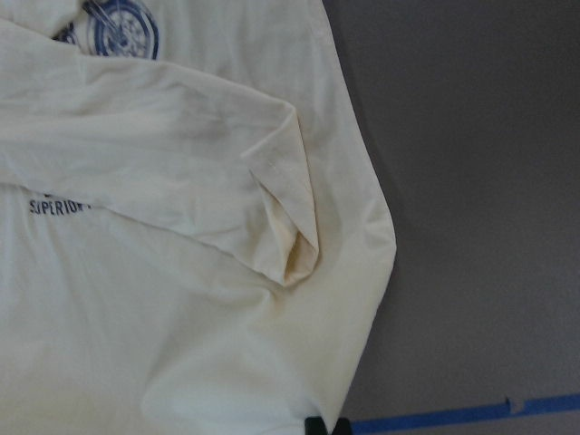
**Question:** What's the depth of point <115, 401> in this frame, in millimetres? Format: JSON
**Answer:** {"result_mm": 319}

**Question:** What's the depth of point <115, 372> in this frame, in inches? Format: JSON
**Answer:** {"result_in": 12.6}

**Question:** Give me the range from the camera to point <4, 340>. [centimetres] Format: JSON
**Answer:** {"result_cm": 35.1}

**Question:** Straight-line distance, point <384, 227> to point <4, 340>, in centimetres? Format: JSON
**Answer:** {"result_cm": 33.1}

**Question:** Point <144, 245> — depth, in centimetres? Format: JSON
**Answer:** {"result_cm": 28.5}

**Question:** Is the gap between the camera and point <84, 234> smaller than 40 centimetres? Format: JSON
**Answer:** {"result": true}

